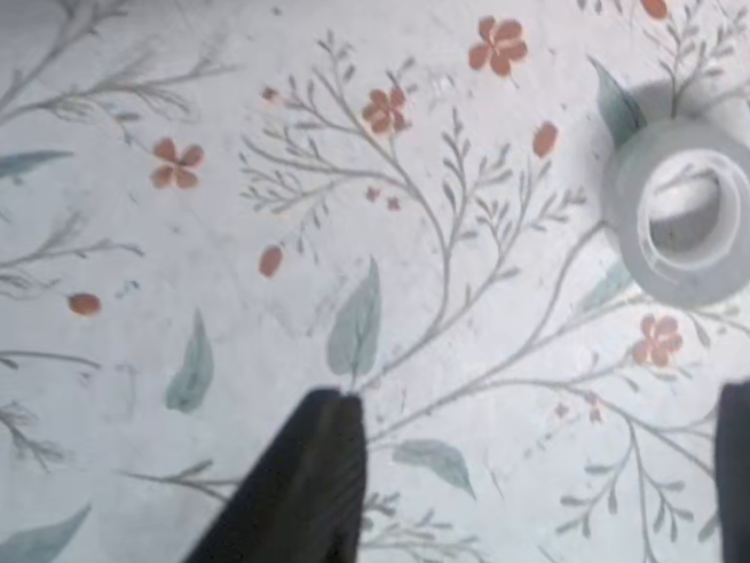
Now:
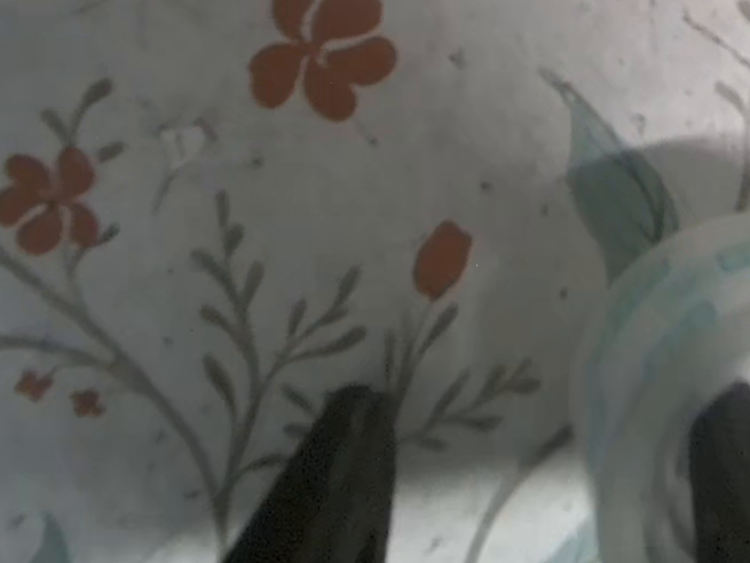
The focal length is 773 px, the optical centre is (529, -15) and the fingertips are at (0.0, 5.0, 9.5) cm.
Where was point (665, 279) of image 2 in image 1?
[641, 143]
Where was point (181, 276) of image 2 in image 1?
[436, 145]
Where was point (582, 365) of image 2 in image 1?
[606, 188]
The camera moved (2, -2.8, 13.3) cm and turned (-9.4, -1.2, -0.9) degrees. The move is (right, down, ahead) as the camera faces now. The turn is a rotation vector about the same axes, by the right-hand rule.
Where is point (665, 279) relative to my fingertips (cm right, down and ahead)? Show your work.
Same point in image 1: (641, 143)
Lens distortion: small
With the camera's turn undone = (641, 143) rotated by (9.4, 1.2, 0.9) degrees = (654, 16)
Parallax in y = 16 − 279 = -263 px
Pixels from centre = 16 − (-15) = 31 px
Depth = (focal length × move down − pixels from centre × move ahead) ÷ parallax = (773 × (-2.8) − 31 × 13.3) ÷ (-263) = (-2164.4 − 412.3) ÷ (-263) = -2576.7 ÷ (-263) = 9.8 cm
Right of the camera ≈ 1.7 cm
Down from the camera ≈ 3.5 cm
From the fingertips = (right, down, depth) − fingertips = (1.7, 3.5, 9.8) − (0.0, 5.0, 9.5) = (1.7, -1.5, 0.3) cm
Would closing now pinch that exact spot? maybe
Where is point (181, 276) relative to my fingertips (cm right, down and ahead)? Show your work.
Same point in image 1: (436, 145)
Lens distortion: small
With the camera's turn undone = (436, 145) rotated by (9.4, 1.2, 0.9) degrees = (453, 14)
Parallax in x = 453 − 181 = 272 px
Pixels from centre = 453 − 529 = -76 px
Depth = (focal length × move right − pixels from centre × move ahead) ÷ parallax = (773 × 2 − (-76) × 13.3) ÷ 272 = (1546 − (-1010.8)) ÷ 272 = 2556.8 ÷ 272 = 9.4 cm
Right of the camera ≈ -4.2 cm
Down from the camera ≈ 3.3 cm
From the fingertips = (right, down, depth) − fingertips = (-4.2, 3.3, 9.4) − (0.0, 5.0, 9.5) = (-4.2, -1.7, -0.1) cm
Would closing now pinch that exact spot? maybe
